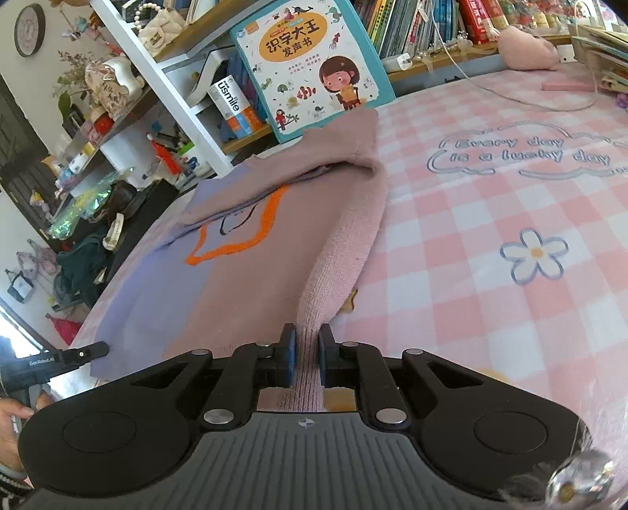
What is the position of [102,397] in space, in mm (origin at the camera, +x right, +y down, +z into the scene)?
(-49, 33, 53)

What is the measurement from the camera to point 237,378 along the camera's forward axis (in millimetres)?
72

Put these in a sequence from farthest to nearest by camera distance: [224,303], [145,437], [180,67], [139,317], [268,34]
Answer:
[180,67], [268,34], [139,317], [224,303], [145,437]

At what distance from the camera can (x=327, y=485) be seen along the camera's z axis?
38 mm

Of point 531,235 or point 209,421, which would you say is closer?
point 209,421

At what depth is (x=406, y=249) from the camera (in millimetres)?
187

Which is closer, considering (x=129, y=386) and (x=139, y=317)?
(x=129, y=386)

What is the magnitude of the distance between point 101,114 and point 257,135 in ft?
1.765

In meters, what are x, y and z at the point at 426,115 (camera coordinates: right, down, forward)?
(0.161, -0.191, 0.327)

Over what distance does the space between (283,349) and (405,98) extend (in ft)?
1.537

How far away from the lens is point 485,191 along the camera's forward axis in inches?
7.15

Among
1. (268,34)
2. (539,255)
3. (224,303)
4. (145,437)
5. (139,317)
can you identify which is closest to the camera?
(145,437)

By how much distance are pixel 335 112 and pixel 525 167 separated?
0.380 m

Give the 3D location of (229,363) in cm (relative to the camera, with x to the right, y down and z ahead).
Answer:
(-2.1, 3.0, 8.0)

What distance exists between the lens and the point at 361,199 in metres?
0.211

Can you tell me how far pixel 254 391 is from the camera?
0.070 meters

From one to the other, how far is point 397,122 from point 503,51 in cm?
25.3

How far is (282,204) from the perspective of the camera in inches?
12.62

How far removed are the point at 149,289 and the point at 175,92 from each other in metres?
0.462

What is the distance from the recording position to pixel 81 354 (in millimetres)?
263

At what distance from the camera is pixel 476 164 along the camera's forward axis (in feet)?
0.681

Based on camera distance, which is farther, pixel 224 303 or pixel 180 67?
pixel 180 67

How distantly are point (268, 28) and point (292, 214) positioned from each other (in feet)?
1.411
